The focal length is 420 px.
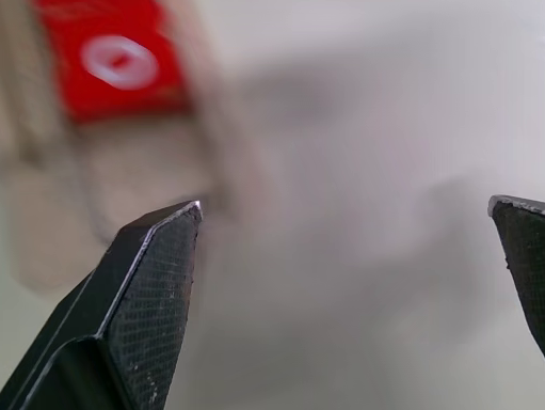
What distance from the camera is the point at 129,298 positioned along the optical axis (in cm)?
6.5

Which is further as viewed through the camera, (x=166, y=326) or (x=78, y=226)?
(x=78, y=226)

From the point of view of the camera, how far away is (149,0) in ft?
0.376

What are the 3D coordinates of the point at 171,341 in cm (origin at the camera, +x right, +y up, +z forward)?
(-1.9, -2.5, 8.0)

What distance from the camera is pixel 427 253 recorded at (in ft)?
0.400

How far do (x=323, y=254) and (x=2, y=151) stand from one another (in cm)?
8.8

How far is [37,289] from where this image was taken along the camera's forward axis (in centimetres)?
10.1

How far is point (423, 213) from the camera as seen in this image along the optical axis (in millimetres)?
126

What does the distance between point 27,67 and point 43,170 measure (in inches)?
1.16

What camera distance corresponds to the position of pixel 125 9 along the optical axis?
113mm

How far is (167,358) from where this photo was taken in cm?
7.8

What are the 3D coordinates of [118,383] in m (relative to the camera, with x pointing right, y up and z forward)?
(-0.022, -0.026, 0.062)

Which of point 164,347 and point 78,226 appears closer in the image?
point 164,347

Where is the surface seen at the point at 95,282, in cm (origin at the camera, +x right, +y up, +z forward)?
(-2.7, -1.2, 6.6)

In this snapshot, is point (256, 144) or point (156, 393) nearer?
point (156, 393)

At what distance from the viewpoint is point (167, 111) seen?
119 millimetres

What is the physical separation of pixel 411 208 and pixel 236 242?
5.4cm

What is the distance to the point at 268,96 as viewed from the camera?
0.425ft

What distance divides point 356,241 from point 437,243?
25 millimetres

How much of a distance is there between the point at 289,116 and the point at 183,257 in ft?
0.196
